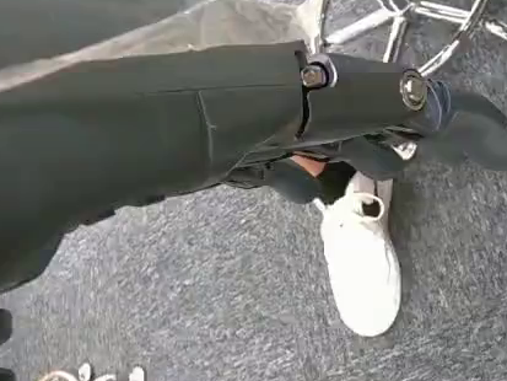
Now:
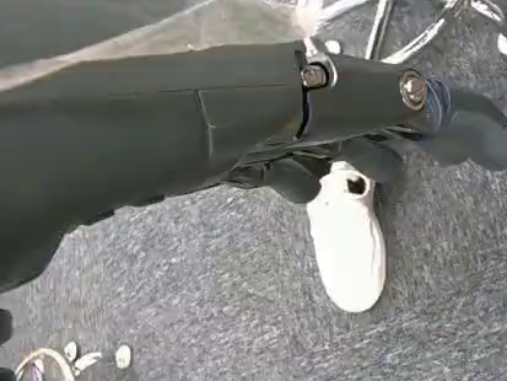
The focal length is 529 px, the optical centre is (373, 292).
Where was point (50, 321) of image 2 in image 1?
[65, 342]
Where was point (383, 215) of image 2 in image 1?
[397, 237]
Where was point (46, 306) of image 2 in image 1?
[60, 327]
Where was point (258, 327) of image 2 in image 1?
[271, 350]
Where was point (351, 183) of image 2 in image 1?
[366, 206]
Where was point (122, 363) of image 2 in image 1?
out of view
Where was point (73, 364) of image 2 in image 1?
out of view
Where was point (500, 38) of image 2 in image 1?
out of view
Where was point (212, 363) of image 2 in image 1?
out of view
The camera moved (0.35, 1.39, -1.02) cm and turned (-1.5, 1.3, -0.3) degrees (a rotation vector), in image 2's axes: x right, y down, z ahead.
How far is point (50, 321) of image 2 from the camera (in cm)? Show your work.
In image 1: (65, 342)
Lens distortion: small
Without the rotation = (65, 342) rotated by (1.5, -1.3, 0.3) degrees = (49, 327)
Disparity in y = 327 - 321 = 6 px, too small to triangulate
Depth ~ 121.2 cm
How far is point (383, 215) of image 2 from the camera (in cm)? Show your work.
In image 1: (397, 237)
Lens distortion: small
Without the rotation = (397, 237) rotated by (1.5, -1.3, 0.3) degrees = (385, 223)
Disparity in y = 223 - 215 = 8 px, too small to triangulate
Depth ~ 75.1 cm
